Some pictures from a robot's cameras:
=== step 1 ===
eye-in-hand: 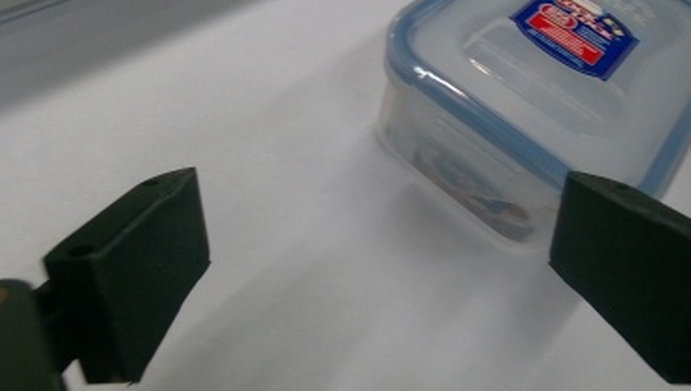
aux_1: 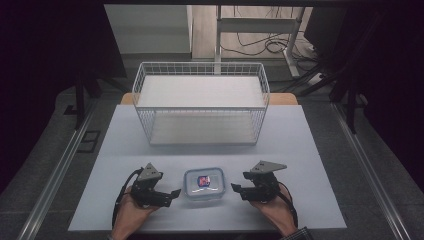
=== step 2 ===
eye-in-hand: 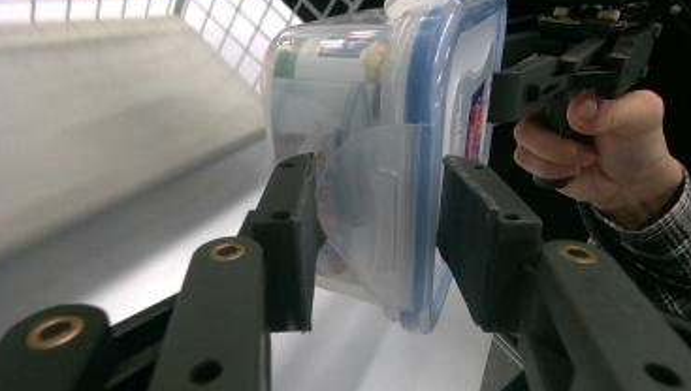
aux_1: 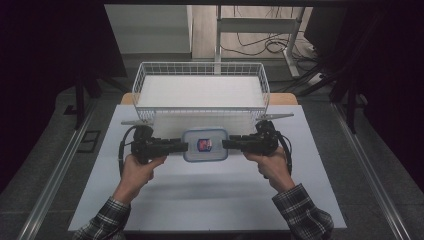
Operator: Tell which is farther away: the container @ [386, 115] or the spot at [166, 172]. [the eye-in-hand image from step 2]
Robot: spot at [166, 172]
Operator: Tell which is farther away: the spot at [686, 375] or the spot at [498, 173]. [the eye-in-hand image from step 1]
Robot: spot at [498, 173]
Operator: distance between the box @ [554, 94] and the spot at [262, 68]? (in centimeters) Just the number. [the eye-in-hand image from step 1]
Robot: 11.7
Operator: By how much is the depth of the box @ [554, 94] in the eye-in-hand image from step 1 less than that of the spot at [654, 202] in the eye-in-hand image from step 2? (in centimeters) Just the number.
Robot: 15.8
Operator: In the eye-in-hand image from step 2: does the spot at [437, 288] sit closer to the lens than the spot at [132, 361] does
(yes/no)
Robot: No.
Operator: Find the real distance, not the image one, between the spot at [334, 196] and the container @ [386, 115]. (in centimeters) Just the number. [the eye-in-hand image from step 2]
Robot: 3.3
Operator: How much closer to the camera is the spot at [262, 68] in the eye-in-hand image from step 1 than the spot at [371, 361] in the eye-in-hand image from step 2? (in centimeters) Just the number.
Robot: 12.0
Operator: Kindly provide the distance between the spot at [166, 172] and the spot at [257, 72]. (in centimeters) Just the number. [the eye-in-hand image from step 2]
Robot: 20.6
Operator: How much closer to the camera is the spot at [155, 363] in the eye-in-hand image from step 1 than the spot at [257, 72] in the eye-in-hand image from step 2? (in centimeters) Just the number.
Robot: 33.6
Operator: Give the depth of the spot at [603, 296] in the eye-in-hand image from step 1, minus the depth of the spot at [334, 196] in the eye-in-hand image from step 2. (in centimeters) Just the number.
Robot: -4.5
